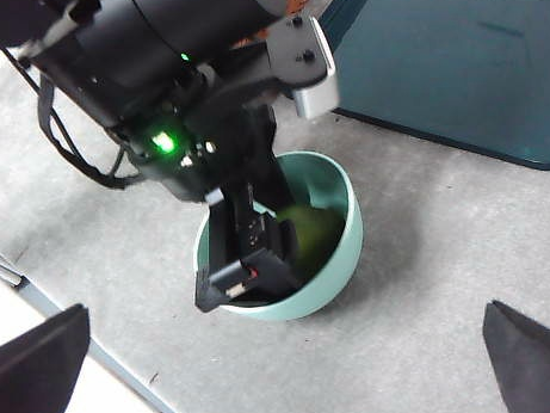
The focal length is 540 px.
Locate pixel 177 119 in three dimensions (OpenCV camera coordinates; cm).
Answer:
(-4.7, -4.2, 26.0)

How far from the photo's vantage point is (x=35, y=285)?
0.507 m

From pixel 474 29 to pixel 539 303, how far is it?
0.766 feet

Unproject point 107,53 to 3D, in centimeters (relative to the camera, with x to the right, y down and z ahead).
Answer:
(-6.9, -6.3, 22.2)

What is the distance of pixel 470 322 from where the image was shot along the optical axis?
0.321 meters

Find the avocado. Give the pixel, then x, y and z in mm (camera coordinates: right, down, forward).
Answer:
(307,234), at (20, 17, 334)

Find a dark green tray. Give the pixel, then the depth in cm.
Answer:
(492, 54), 41.0 cm

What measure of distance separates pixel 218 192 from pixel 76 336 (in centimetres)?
18.1

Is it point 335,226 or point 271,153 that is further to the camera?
point 335,226

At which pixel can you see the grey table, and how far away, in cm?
(468, 301), 32.7 cm

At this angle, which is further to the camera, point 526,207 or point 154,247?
point 154,247

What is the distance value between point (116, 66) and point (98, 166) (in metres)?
0.349

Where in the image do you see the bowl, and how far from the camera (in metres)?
(335, 265), 0.302 metres

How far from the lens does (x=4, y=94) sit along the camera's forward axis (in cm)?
72.7

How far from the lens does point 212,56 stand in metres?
0.238

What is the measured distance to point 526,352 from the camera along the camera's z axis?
0.336 feet

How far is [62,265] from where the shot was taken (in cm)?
50.2

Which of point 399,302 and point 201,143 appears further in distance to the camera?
point 399,302

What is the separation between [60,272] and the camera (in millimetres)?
498

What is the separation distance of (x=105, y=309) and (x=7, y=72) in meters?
0.471

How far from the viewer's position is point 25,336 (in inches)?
4.21
